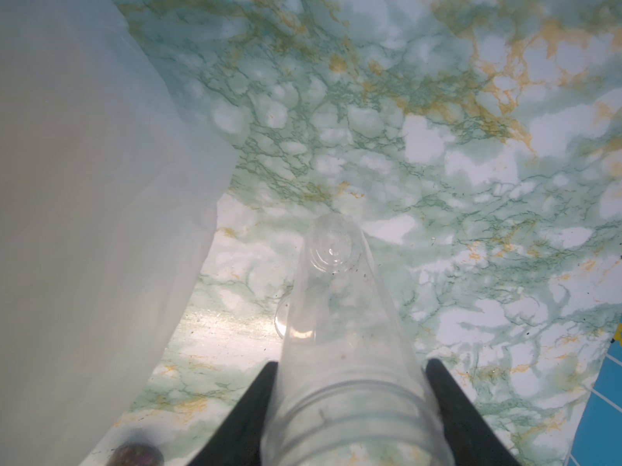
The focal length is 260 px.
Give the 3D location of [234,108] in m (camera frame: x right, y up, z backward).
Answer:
(-0.065, 0.102, -0.236)

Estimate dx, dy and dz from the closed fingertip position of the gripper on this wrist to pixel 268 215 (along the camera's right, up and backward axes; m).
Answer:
(-0.052, 0.065, -0.161)

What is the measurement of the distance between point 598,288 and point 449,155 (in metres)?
0.26

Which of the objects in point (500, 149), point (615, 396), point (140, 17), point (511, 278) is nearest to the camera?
point (140, 17)

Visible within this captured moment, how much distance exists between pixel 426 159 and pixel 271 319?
22.0cm

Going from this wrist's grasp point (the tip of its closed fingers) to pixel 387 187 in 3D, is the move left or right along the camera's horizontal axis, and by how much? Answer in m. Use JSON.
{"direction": "right", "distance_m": 0.065}

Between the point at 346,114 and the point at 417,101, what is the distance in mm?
70

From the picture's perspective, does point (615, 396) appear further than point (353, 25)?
Yes

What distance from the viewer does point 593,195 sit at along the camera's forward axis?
0.26 metres

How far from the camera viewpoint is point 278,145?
243 mm

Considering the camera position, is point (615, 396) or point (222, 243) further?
point (615, 396)

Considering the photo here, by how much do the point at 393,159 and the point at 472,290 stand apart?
0.552 ft

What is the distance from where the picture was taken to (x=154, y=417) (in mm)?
301

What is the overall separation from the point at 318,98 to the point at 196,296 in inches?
8.38

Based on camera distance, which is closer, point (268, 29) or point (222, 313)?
point (268, 29)

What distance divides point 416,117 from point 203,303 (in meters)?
0.27

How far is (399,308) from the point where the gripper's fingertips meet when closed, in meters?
0.21

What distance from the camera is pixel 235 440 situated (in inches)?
2.52

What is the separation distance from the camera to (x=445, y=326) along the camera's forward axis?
28.8 centimetres

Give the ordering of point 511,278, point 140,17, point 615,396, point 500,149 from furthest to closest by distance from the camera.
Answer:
point 615,396 > point 511,278 > point 500,149 > point 140,17

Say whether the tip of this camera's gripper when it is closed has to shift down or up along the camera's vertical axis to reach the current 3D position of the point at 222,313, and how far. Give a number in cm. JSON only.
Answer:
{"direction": "down", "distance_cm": 2.7}

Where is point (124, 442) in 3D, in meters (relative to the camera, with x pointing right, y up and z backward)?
(-0.194, -0.206, -0.306)

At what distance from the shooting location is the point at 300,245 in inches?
10.37

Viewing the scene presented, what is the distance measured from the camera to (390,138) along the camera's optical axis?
24.3 centimetres

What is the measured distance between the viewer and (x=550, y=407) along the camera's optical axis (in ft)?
1.05

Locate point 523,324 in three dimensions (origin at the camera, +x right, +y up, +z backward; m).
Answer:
(0.261, -0.105, -0.291)

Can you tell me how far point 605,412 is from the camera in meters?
0.33
